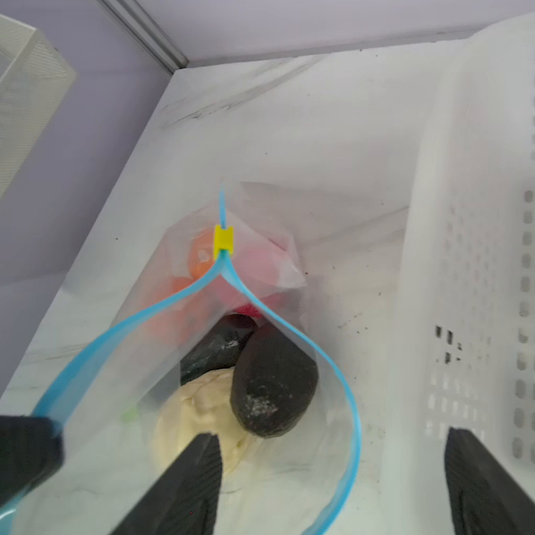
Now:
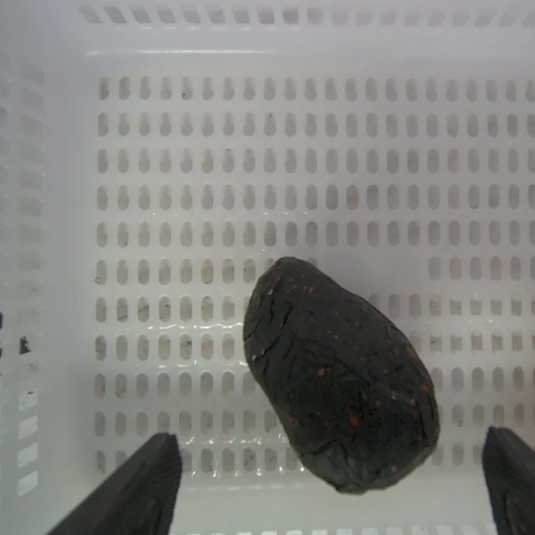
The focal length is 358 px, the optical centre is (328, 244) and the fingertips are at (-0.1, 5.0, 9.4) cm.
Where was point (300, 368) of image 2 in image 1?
out of view
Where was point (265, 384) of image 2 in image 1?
out of view
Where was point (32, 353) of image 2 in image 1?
[470, 356]
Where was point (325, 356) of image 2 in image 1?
out of view
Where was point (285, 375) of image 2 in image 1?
out of view
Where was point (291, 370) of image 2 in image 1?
out of view
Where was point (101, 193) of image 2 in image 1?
[525, 258]
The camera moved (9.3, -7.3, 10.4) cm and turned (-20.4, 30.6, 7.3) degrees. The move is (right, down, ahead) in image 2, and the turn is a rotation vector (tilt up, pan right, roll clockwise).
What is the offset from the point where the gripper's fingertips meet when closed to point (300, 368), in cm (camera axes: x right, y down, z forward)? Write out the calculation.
Match in image 1: out of view, so can't triangulate
Estimated depth ≈ 11.5 cm
Right of the camera ≈ -0.9 cm
Down from the camera ≈ 3.7 cm
From the fingertips = (right, down, depth) − fingertips = (-0.9, 3.7, 11.5) − (-0.1, 5.0, 9.4) = (-0.8, -1.3, 2.1) cm
Is that point where the fingertips would close? no
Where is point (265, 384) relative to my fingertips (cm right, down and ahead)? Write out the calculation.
Match in image 1: out of view, so can't triangulate
Estimated depth ≈ 12.3 cm
Right of the camera ≈ -2.2 cm
Down from the camera ≈ 4.5 cm
From the fingertips = (right, down, depth) − fingertips = (-2.2, 4.5, 12.3) − (-0.1, 5.0, 9.4) = (-2.1, -0.5, 2.9) cm
Is that point where the fingertips would close? no
